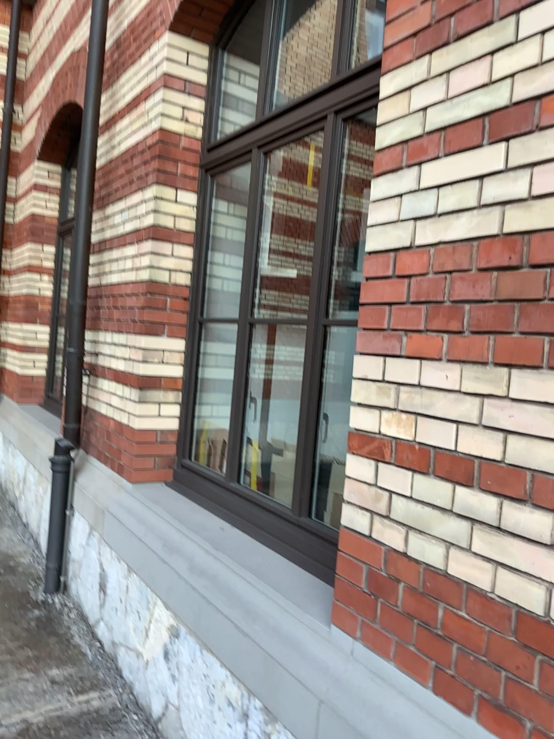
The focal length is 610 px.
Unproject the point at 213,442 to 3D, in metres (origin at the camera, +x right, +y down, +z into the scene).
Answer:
(-0.33, 0.43, 3.27)

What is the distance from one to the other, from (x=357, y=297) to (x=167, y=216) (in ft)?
5.92

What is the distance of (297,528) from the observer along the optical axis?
2.40 m

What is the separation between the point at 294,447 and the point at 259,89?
6.87 feet

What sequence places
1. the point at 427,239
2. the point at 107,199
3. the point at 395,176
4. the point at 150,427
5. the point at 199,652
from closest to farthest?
the point at 427,239, the point at 395,176, the point at 199,652, the point at 150,427, the point at 107,199

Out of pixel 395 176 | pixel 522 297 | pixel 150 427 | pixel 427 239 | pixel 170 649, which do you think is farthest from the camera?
pixel 150 427

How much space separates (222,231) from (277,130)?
848 millimetres

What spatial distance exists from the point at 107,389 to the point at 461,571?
2558mm

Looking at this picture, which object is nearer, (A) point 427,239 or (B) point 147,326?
(A) point 427,239

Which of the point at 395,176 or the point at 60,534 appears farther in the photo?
the point at 60,534

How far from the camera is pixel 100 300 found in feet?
11.8

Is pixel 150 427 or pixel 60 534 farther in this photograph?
pixel 60 534

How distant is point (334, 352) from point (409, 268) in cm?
75

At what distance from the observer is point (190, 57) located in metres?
3.24

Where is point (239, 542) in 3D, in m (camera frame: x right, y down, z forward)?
(-0.15, 0.73, 2.47)

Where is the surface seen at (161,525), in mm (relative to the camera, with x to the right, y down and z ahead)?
(-502, 719, 2682)

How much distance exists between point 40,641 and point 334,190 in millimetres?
2734

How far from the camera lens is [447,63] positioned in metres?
1.52

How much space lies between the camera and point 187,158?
3.26 meters

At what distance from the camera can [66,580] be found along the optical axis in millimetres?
3795

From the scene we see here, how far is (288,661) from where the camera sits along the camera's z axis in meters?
1.79

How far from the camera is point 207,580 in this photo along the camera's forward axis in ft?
7.39

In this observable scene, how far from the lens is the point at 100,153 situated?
3.70 m
